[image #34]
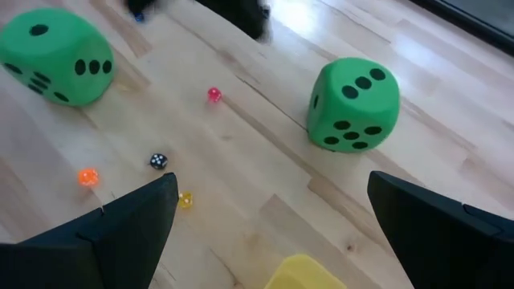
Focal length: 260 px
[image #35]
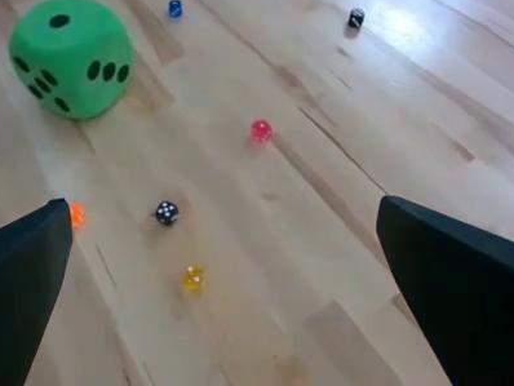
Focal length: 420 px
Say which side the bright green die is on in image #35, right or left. Left
